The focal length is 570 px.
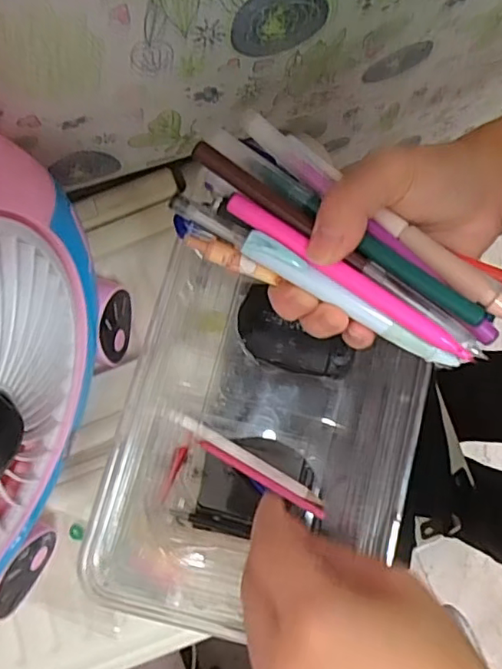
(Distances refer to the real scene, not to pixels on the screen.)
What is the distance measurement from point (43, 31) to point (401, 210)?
163 mm

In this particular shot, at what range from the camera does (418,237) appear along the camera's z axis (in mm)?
243

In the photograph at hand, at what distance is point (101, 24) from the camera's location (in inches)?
8.66

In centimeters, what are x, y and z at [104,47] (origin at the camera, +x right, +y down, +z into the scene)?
(-6.1, -12.0, 23.1)

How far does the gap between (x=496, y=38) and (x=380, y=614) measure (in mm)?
345

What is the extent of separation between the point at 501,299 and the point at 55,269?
0.210 metres

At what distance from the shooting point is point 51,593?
377 millimetres

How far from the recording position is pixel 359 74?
1.066 ft

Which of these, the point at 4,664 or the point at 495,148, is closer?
the point at 495,148

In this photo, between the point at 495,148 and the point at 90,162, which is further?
the point at 90,162

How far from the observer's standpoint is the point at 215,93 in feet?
0.940

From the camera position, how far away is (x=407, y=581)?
22.1cm

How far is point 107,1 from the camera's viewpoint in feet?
0.693

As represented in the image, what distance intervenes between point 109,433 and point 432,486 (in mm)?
221

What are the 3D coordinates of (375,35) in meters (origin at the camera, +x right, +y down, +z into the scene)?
(0.063, -0.151, 0.277)

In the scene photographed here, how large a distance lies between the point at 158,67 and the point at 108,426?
0.249 meters

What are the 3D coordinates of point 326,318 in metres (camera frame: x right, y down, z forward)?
(0.033, -0.007, 0.248)

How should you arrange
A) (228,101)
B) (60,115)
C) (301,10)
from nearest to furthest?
(301,10)
(60,115)
(228,101)

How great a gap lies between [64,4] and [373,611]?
24.7 centimetres

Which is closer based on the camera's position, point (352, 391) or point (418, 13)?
point (418, 13)

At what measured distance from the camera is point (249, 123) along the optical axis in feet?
0.818

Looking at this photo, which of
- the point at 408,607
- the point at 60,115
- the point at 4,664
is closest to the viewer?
the point at 408,607

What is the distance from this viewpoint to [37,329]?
0.281 meters
